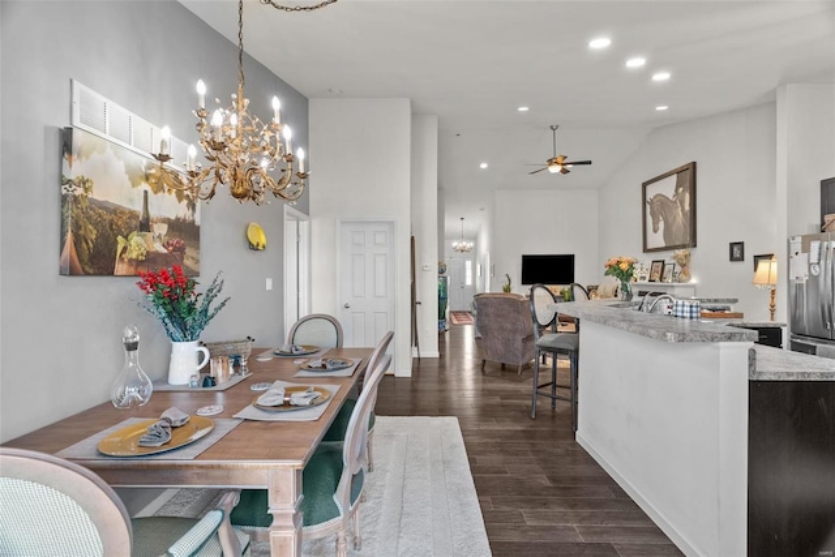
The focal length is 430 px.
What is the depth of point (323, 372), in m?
2.367
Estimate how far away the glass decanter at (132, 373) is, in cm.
182.3
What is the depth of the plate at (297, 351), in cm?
299.0
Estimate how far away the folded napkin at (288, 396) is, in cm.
181.6
